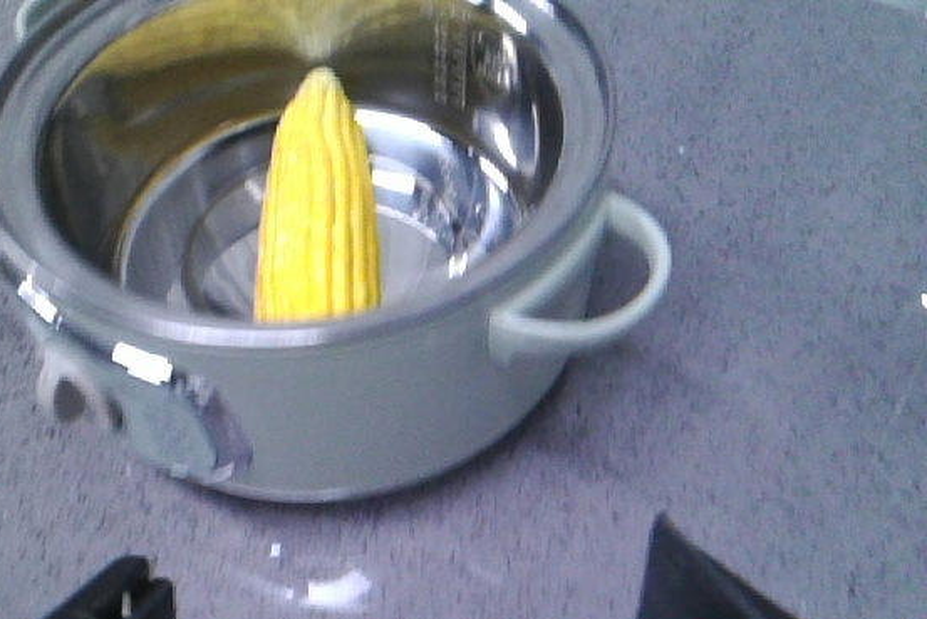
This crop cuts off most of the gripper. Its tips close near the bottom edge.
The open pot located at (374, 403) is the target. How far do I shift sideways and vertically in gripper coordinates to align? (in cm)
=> The gripper should go 0.8 cm left and 3.4 cm down.
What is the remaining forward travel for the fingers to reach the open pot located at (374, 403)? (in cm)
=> That'd be 16.1 cm.
